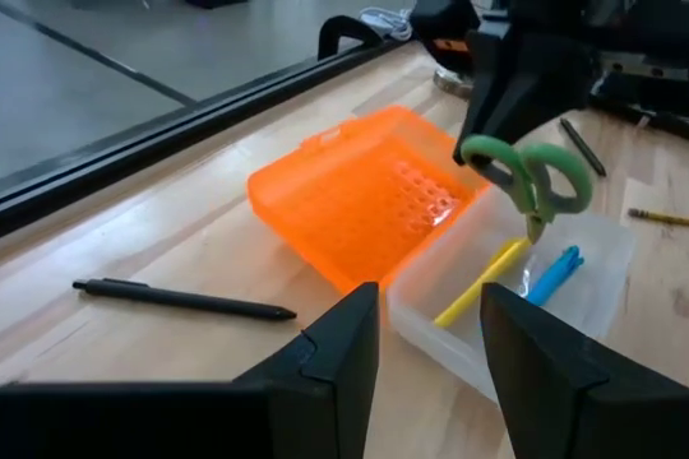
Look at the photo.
which direction should the robot hand go, and how much, to face the green-handled scissors near (536, 180) straight on
(1) left 0.067 m and up 0.004 m
(2) right 0.067 m and up 0.004 m
=> 2
how much left or right till im lined up with the orange lid near (351, 205)
(1) right 0.054 m
(2) left 0.054 m
=> 2
What's the approach-axis offset to the blue pen near (549, 273) from the fingertips?
(1) 0.219 m
(2) 0.478 m
(3) 0.100 m
=> 1
gripper pushed 0.2 m where it points... still short of the green-handled scissors near (536, 180)?
(1) No
(2) Yes
=> 1
Would a 0.1 m advance of the TCP along its approach vector fall short of the orange lid near (351, 205)?
(1) No
(2) Yes
=> 2
left or right of the gripper, the blue pen near (549, 273)?
(1) left
(2) right
=> 2
